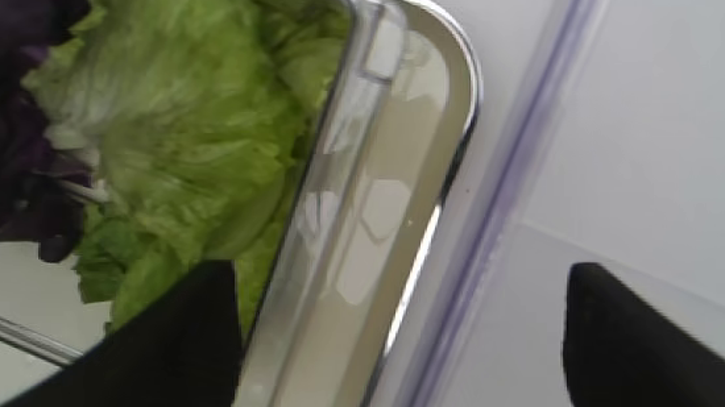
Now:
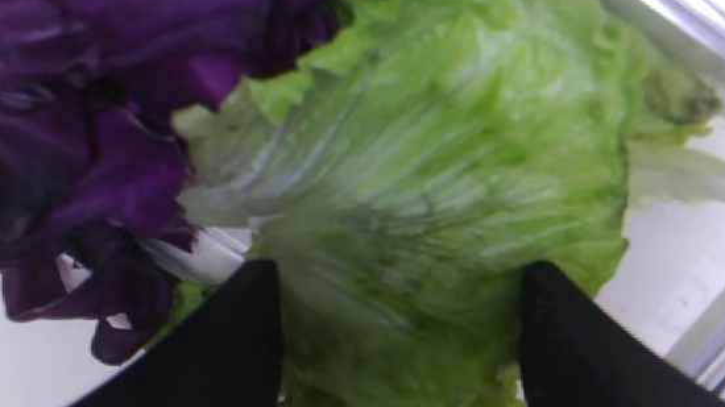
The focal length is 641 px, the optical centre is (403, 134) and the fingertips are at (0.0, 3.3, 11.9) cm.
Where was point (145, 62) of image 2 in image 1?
[1, 57]
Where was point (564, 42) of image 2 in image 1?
out of view
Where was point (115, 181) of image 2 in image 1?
[27, 143]
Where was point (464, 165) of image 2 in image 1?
[190, 75]
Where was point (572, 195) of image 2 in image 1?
[247, 77]
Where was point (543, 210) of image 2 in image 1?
[234, 89]
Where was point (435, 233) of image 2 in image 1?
[180, 119]
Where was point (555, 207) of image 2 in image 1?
[240, 86]
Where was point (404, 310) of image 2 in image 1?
[179, 174]
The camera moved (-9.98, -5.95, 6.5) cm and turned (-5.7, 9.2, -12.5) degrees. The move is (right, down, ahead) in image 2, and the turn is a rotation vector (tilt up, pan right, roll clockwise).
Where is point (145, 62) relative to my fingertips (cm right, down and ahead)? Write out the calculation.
Match in image 1: (1, 57)
Lens distortion: small
Without the rotation = (1, 57) rotated by (5.7, -9.2, 12.5) degrees = (-133, -134)
Disparity in x = -133 − 145 = -278 px
Pixels from centre = -133 − 403 = -536 px
Depth = (focal length × move right − pixels from centre × move ahead) / disparity = (641 × (-9.98) − (-536) × 6.5) / (-278) = (-6397.18 − (-3484)) / (-278) = -2913.18 / (-278) = 10.5 cm
Right of the camera = (x − centre x) × depth / focal length = (145 − 403) × 10.5 / 641 = -4.2 cm
Down from the camera = (y − centre y) × depth / focal length = (62 − 134) × 10.5 / 641 = -1.2 cm
Offset = (right, down, depth) − fingertips = (-4.2, -1.2, 10.5) − (0.0, 3.3, 11.9) = (-4.2, -4.5, -1.4) cm
Between the fingers? no
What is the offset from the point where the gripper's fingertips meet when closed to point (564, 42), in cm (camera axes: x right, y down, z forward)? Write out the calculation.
Match in image 1: out of view, so can't triangulate
Depth ≈ 10.7 cm
Right of the camera = (x − centre x) × depth / focal length = (564 − 403) × 10.7 / 641 = 2.7 cm
Down from the camera = (y − centre y) × depth / focal length = (42 − 134) × 10.7 / 641 = -1.5 cm
Offset = (right, down, depth) − fingertips = (2.7, -1.5, 10.7) − (0.0, 3.3, 11.9) = (2.7, -4.8, -1.2) cm
Between the fingers? no
